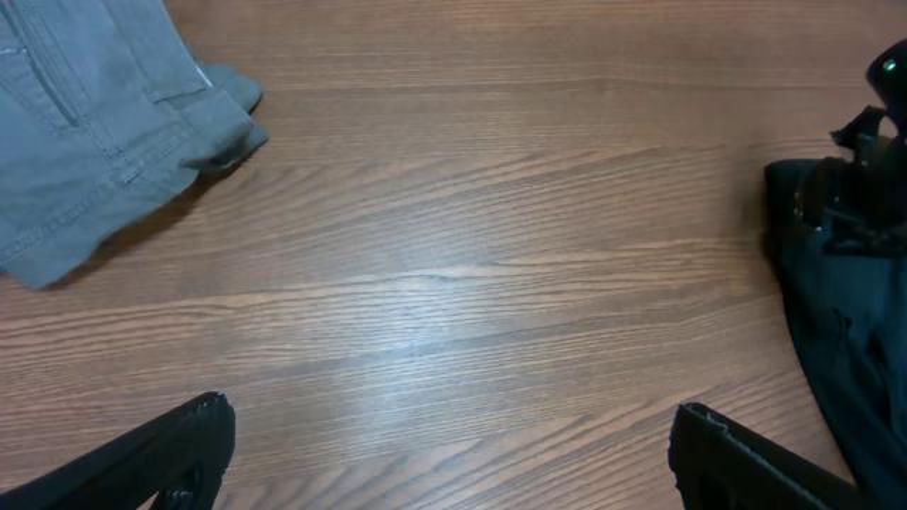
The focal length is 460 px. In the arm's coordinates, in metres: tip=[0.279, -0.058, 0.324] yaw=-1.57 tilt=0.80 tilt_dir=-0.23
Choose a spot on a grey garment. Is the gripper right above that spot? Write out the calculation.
Grey garment: at (105, 149)
Going straight down, the gripper lands at: (365, 409)
Gap right in the image ≈ -0.206 m
Gap up in the image ≈ 0.181 m
Image right, in the arm's axes = (cos(yaw), sin(yaw)) = (cos(-1.57), sin(-1.57)) = (0.001, -1.000)
Image up, in the arm's axes = (-sin(yaw), cos(yaw)) = (1.000, 0.001)
Move = gap right × image right + gap up × image up = -0.206 × (0.001, -1.000) + 0.181 × (1.000, 0.001) = (0.181, 0.206) m
New position = tip + move = (0.279, -0.058) + (0.181, 0.206) = (0.460, 0.148) m
Length of the move = √(0.181² + 0.206²) = 0.274 m
Lined up (within 0.02 m)? 0.274 ≥ 0.02, so no
